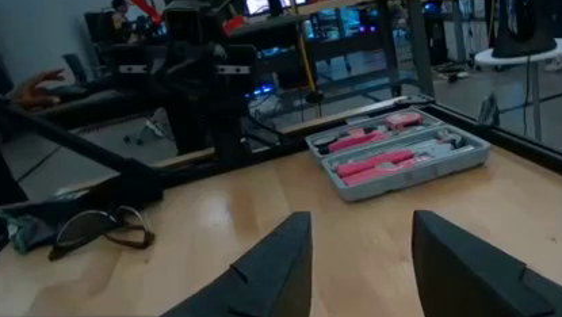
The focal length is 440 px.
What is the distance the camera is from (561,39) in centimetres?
173.1

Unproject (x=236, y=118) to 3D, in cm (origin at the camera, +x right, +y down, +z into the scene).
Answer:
(-7.4, -6.8, 76.3)

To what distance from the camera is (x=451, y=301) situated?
77 mm

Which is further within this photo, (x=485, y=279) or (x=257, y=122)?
(x=257, y=122)

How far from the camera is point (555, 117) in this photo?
8.678 feet

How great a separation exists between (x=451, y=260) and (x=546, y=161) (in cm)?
50.6

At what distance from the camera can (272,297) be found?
6.5 centimetres

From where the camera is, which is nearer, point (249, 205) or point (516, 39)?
point (249, 205)

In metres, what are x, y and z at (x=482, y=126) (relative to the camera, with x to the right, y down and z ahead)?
(0.292, -0.046, 0.611)

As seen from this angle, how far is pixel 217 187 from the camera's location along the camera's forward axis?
70.3 centimetres

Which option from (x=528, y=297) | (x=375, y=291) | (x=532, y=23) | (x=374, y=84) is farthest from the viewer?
(x=374, y=84)

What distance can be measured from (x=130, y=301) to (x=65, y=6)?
505.2 cm

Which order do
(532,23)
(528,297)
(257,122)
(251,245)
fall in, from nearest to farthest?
(528,297)
(251,245)
(257,122)
(532,23)

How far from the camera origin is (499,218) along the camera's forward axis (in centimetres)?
42.4

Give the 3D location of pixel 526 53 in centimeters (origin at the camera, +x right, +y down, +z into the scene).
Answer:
(95.7, -41.0, 162.9)

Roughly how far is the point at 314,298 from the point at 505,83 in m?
3.776

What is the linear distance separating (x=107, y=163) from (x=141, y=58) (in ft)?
0.709

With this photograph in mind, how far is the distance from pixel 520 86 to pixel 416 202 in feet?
11.304

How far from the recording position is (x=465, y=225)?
42.9 centimetres

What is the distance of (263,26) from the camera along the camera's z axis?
3.778ft

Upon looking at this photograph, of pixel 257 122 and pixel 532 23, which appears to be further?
pixel 532 23

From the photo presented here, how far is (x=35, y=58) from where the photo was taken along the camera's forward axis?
15.656ft

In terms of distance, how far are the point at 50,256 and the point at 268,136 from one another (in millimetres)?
383
